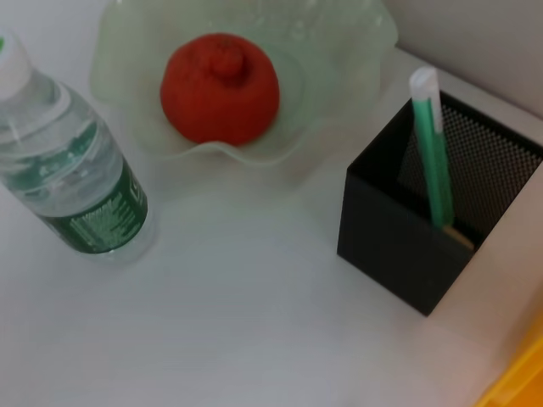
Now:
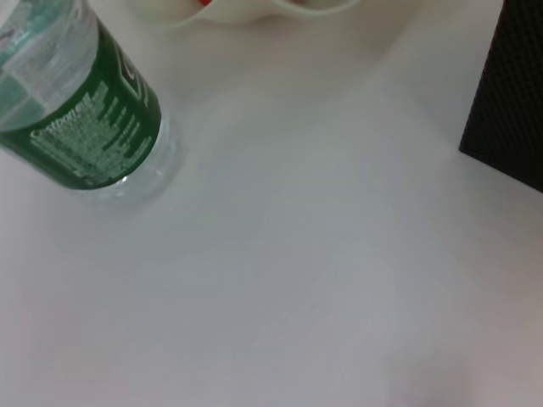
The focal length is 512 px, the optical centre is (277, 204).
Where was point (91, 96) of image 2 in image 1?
[112, 200]
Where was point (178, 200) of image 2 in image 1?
[150, 266]
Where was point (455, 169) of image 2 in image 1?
[333, 266]
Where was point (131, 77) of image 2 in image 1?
[135, 188]
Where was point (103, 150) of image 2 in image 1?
[110, 231]
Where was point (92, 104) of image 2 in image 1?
[111, 205]
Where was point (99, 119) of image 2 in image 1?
[113, 213]
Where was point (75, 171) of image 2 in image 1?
[88, 242]
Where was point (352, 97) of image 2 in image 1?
[275, 211]
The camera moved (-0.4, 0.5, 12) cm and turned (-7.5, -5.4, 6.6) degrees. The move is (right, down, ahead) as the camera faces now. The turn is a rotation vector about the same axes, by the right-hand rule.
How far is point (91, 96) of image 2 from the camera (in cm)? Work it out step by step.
In image 1: (112, 200)
Lens distortion: small
Without the rotation = (112, 200) rotated by (7.5, 5.4, -6.6) degrees = (160, 150)
Disparity in x = 160 − 91 = 69 px
Pixels from centre = 160 − 277 = -117 px
Depth = (focal length × move right − pixels from centre × move ahead) ÷ disparity = (512 × (-0.4) − (-117) × 12) ÷ 69 = (-204.8 − (-1404)) ÷ 69 = 1199.2 ÷ 69 = 17.4 cm
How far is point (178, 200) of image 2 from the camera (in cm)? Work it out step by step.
In image 1: (150, 266)
Lens distortion: small
Without the rotation = (150, 266) rotated by (7.5, 5.4, -6.6) degrees = (205, 209)
Disparity in x = 205 − 178 = 27 px
Pixels from centre = 205 − 277 = -72 px
Depth = (focal length × move right − pixels from centre × move ahead) ÷ disparity = (512 × (-0.4) − (-72) × 12) ÷ 27 = (-204.8 − (-864)) ÷ 27 = 659.2 ÷ 27 = 24.4 cm
